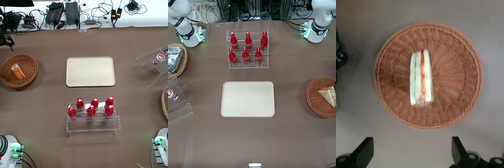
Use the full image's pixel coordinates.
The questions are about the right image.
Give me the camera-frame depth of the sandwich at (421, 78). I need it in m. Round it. About 0.32 m.
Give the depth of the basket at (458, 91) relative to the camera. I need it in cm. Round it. Depth: 40 cm.
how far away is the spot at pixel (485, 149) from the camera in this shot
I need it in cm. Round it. I'd say 45 cm.
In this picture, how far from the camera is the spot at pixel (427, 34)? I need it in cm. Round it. It's roughly 36 cm from the lens.
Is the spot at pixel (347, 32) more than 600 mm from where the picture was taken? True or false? false
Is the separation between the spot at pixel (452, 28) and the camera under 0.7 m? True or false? true
